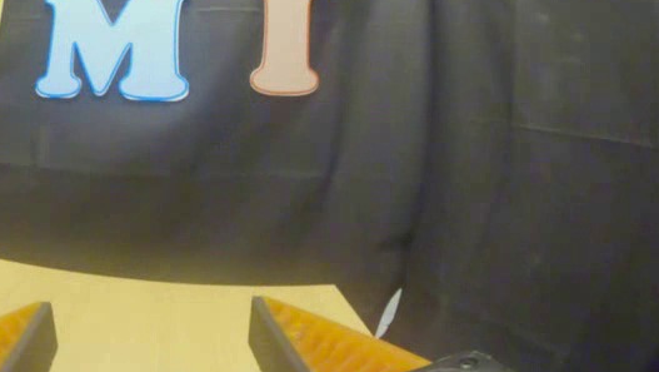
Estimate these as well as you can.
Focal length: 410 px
Q1. How far from the camera would you say point (459, 94) is?
A1. Roughly 78.5 cm.

Q2. Tell me the distance from the viewpoint to point (407, 150).
A2. The camera is 86.8 cm from point (407, 150).

Q3. I'd like the distance from the camera to point (422, 23).
A3. 80.1 cm from the camera.

Q4. what is distance of point (34, 236) to the camera
A4. I'd say 69.8 cm.

Q5. So how far away from us is point (338, 140) in this picture?
A5. Approximately 85.1 cm.

Q6. camera to point (435, 77) distance pls
A6. The camera is 82.6 cm from point (435, 77).

Q7. How far does the camera sit from point (150, 226)?
A7. Depth: 77.4 cm.

